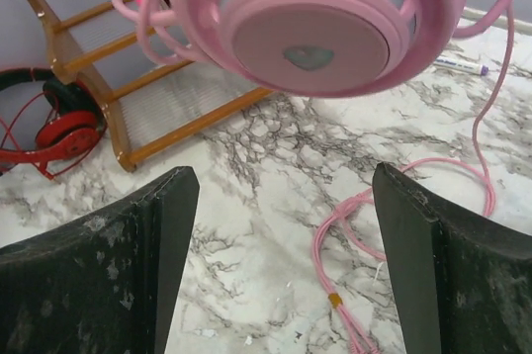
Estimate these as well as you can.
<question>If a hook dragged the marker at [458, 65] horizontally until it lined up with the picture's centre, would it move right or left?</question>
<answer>Left</answer>
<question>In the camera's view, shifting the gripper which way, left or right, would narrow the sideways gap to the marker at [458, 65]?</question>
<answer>Right</answer>
